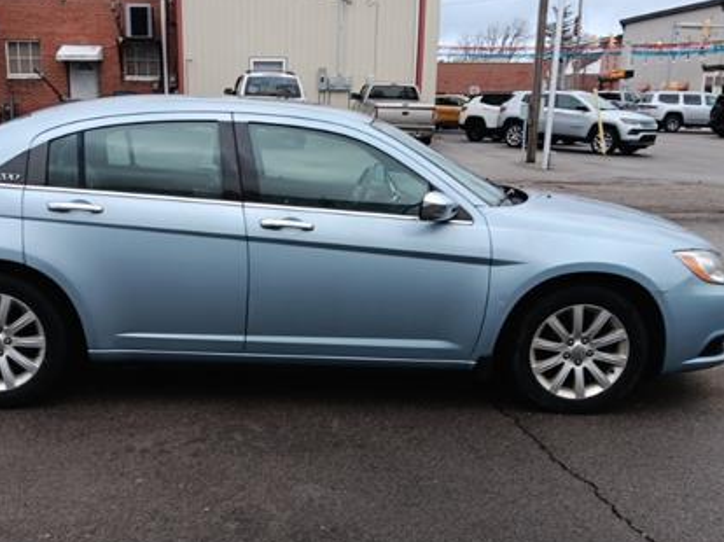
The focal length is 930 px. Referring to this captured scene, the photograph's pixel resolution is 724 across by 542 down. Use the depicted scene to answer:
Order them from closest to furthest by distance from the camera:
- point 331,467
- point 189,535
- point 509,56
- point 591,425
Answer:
1. point 189,535
2. point 331,467
3. point 591,425
4. point 509,56

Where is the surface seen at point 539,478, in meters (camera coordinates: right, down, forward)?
(0.80, 0.94, 4.26)

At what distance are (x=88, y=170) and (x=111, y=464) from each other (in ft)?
5.21

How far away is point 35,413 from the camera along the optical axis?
4.78 metres

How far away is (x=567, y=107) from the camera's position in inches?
1088

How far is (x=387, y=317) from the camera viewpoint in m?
4.91

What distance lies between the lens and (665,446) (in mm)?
4746

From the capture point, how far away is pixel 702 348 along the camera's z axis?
519cm

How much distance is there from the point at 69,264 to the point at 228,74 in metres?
26.9

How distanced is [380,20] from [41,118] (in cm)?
2733

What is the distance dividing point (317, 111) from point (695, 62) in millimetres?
70783

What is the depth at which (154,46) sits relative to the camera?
33.4 m

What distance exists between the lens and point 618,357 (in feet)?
16.8

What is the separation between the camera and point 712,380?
19.4 feet

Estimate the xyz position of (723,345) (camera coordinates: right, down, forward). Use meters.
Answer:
(2.00, 0.42, 5.34)

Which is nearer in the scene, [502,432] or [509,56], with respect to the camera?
[502,432]

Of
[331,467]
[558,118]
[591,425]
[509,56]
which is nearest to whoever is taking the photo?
[331,467]

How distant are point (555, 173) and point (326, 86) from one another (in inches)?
508

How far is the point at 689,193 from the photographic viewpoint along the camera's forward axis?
55.0ft

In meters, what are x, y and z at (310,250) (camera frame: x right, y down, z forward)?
(-0.27, -0.10, 4.81)

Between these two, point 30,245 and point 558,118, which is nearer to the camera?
point 30,245

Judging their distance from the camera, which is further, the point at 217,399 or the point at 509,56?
the point at 509,56

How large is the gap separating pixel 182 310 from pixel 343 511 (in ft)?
5.06
